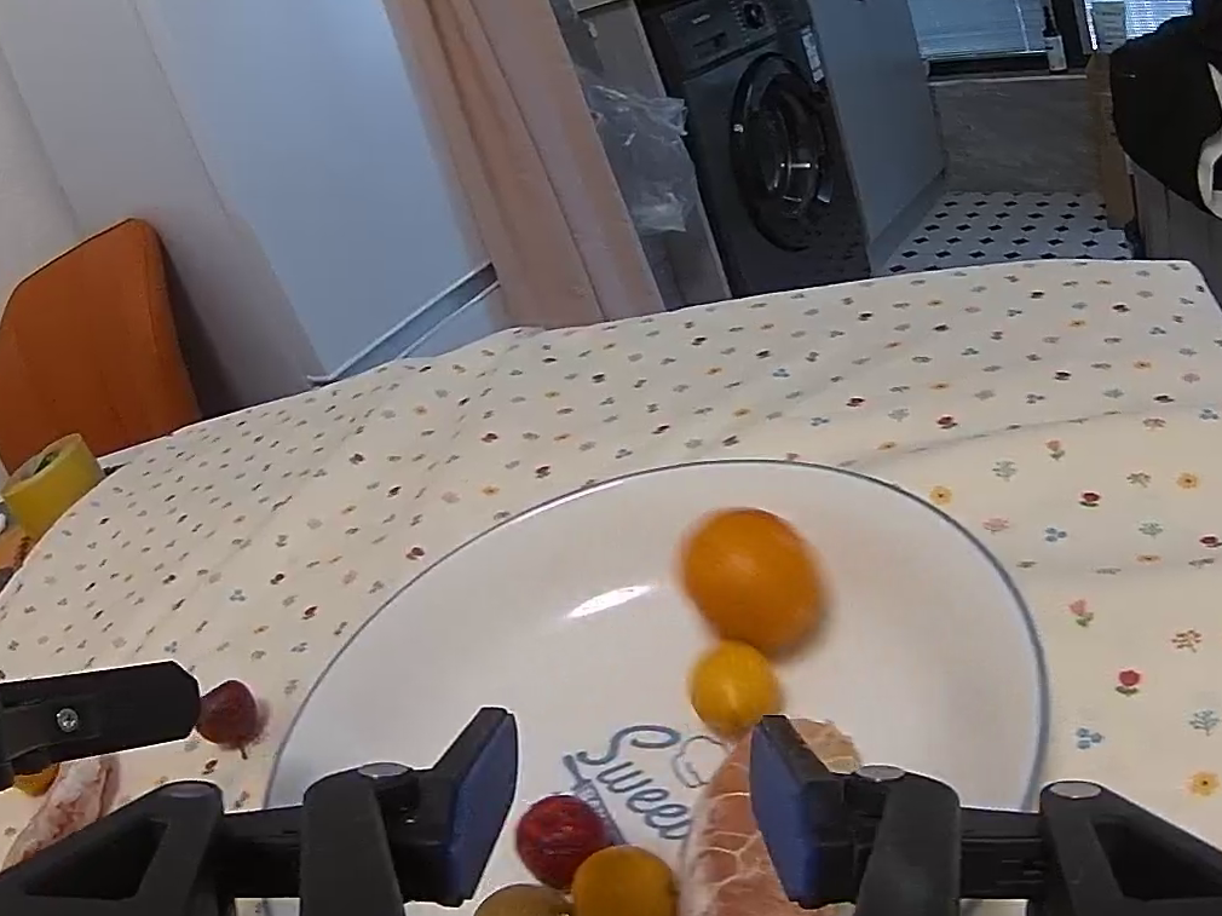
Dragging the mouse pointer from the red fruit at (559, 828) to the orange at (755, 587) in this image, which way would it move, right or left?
Right
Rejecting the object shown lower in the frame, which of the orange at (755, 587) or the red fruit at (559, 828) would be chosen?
The orange
